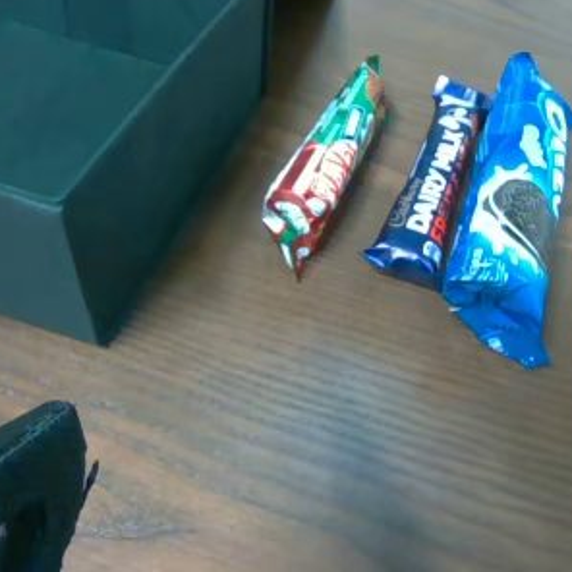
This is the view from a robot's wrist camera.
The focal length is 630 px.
- Does the width of the green-and-red packet @ x=310, y=184 exceed 2 inches?
- No
- need distance the green-and-red packet @ x=310, y=184 to the Oreo packet @ x=511, y=211
- 3.5 inches
- From this vantage point, how far off is the Oreo packet @ x=511, y=211?
- 10.7 inches
